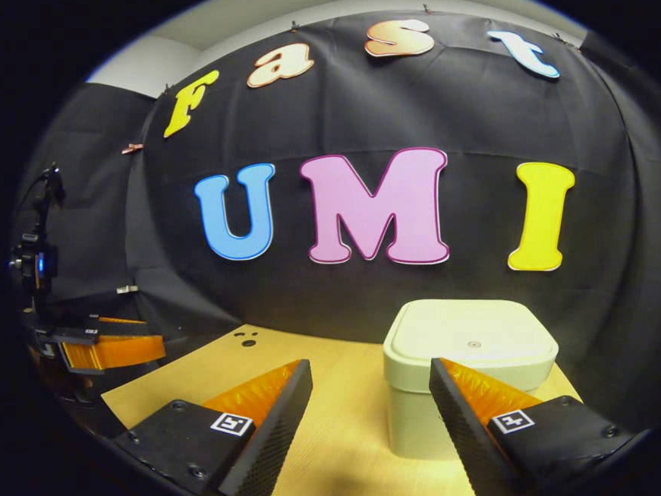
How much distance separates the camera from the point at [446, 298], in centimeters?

55.2 cm

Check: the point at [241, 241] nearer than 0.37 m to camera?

No

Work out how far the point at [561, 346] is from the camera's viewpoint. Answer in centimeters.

42.2 cm

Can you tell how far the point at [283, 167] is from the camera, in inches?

24.1 in

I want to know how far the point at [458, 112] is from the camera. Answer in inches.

16.4 in

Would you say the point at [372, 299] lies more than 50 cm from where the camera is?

Yes

